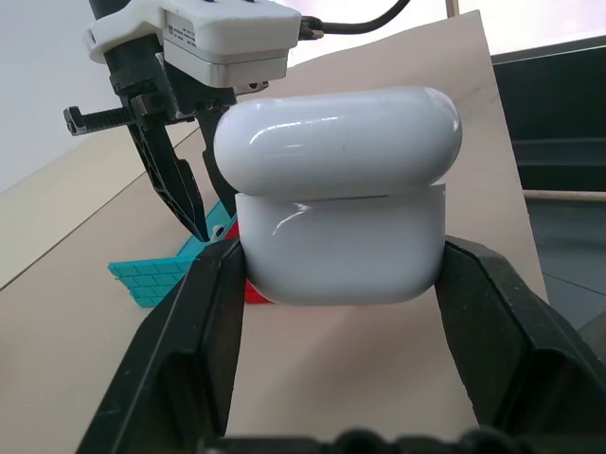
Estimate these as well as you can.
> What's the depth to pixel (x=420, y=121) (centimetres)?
I'd say 6.9 centimetres.
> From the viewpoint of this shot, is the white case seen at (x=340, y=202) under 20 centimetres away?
yes
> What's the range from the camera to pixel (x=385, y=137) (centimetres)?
That's 6.9 centimetres.
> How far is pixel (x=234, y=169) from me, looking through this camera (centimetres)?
That's 7.3 centimetres.
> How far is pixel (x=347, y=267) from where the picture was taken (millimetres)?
Approximately 85 millimetres.
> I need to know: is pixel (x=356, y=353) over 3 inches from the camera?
yes
